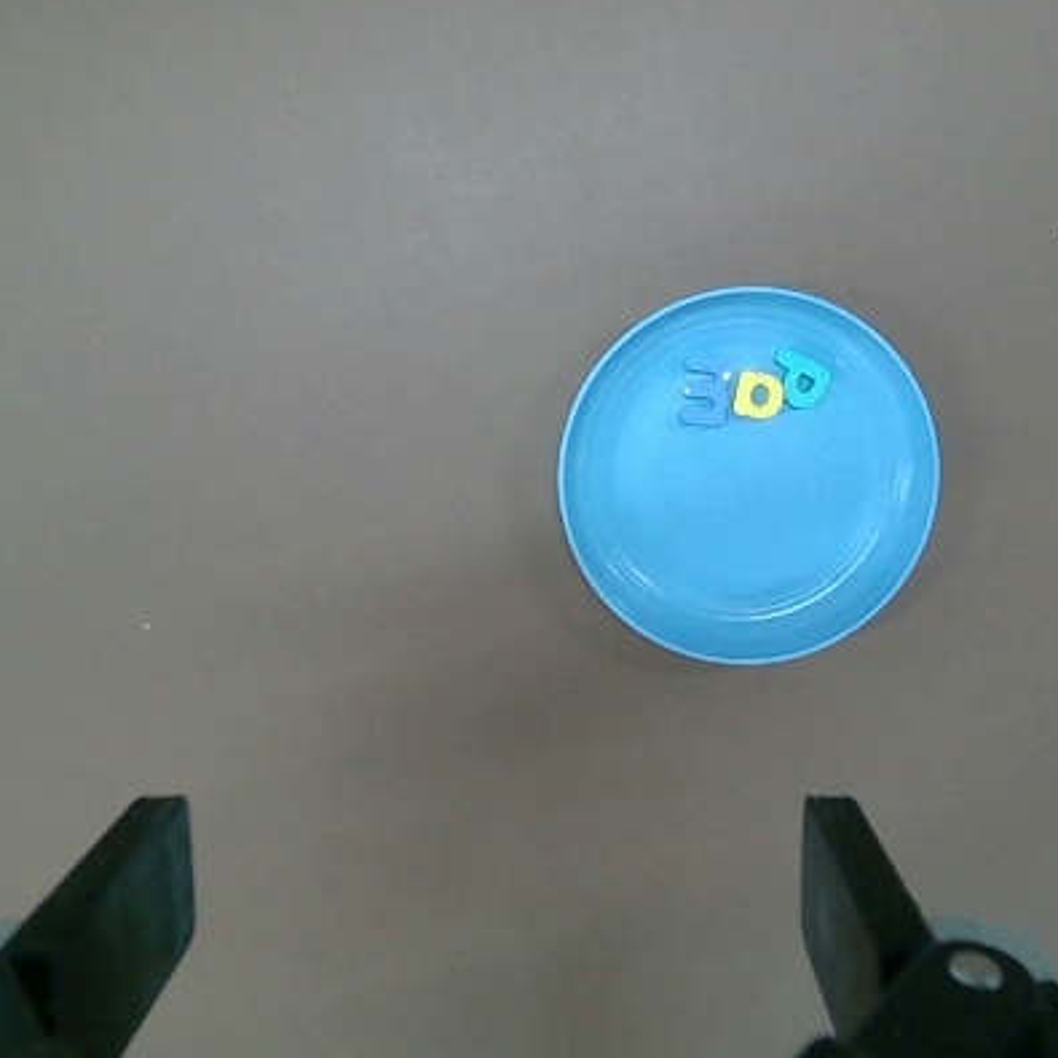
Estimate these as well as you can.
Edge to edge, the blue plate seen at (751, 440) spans 0.196 meters.
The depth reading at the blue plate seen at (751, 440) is 0.551 meters.
